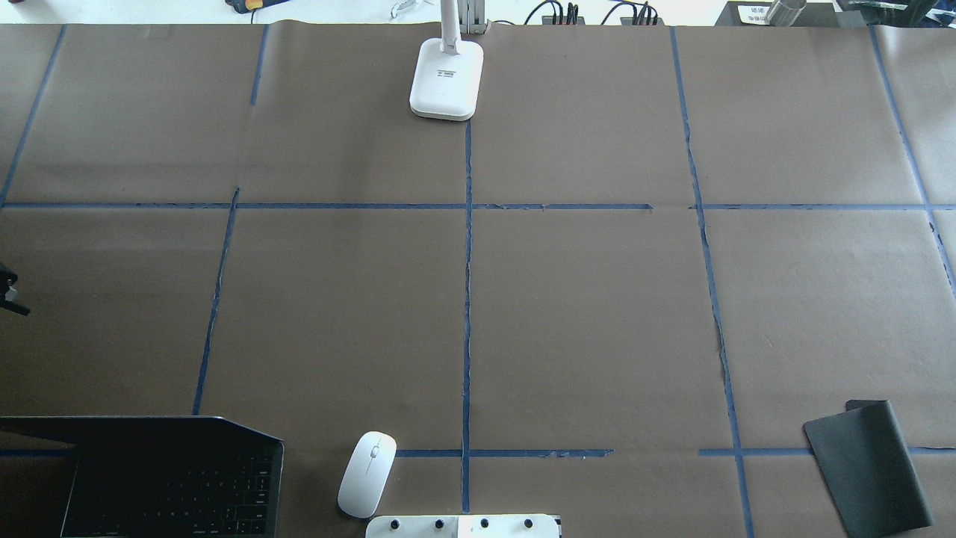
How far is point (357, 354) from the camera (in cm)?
80.8
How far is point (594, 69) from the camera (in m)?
1.003
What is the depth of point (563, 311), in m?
0.833
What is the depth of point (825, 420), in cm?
78.1
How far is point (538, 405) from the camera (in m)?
0.785
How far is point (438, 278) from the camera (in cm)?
85.2
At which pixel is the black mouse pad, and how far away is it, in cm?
(865, 464), 75.8 cm
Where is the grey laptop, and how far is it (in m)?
(134, 477), 0.731 m
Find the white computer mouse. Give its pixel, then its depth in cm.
(372, 458), 73.2 cm
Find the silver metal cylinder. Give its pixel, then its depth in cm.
(783, 13), 107.5 cm
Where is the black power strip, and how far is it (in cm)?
(644, 19), 112.2 cm
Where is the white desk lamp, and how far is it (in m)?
(445, 85), 0.963 m
